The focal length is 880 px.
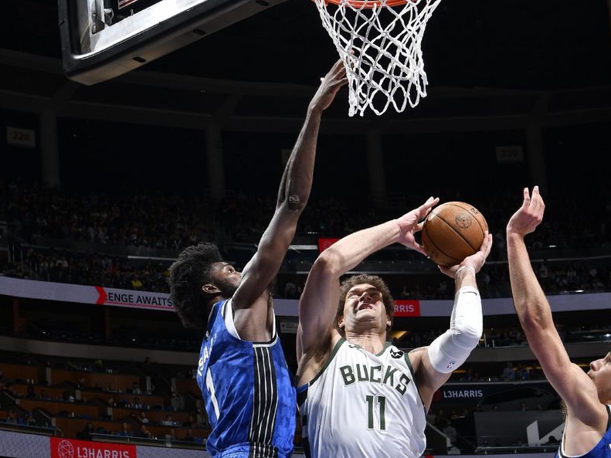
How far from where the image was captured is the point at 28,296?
17180mm

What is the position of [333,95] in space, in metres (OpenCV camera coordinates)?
(0.11, -0.54, 3.53)

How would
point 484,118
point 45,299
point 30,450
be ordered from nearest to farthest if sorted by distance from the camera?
point 30,450, point 45,299, point 484,118

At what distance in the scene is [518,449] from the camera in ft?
57.4

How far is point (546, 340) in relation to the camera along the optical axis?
341cm

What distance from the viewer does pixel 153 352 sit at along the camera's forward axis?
20.2m

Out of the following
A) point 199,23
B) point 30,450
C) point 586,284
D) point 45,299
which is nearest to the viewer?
point 199,23

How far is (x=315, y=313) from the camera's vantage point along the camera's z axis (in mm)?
3594

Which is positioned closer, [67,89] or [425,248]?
[425,248]

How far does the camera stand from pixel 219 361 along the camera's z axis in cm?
325

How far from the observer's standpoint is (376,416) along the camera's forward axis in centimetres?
340

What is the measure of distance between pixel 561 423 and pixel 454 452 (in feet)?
10.4

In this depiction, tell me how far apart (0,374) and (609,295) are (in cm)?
1386

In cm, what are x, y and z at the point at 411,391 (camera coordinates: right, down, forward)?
(42, 65, 349)

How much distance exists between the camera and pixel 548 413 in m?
19.2

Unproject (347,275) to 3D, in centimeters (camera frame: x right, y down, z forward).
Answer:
(93, 103, 1947)

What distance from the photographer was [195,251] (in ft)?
11.7

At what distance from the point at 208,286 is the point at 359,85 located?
1229 mm

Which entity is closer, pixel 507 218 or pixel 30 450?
pixel 30 450

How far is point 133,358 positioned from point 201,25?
17134 millimetres

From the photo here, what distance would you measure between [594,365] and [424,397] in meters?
0.74

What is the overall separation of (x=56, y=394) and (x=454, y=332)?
587 inches

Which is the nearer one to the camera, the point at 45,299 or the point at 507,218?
the point at 45,299
